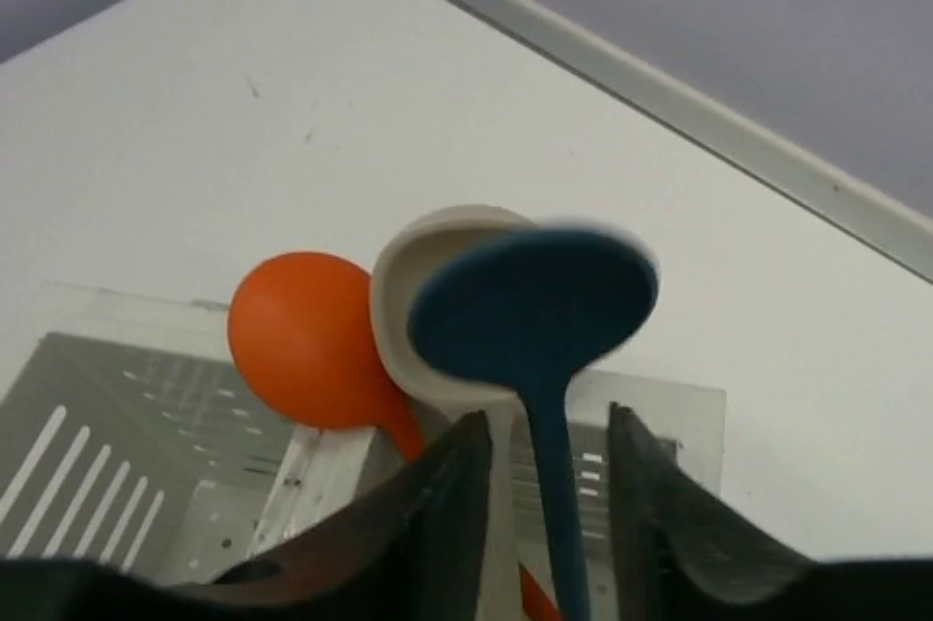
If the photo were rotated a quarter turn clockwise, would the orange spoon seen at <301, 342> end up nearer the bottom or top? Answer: top
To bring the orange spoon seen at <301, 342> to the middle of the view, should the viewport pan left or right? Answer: left
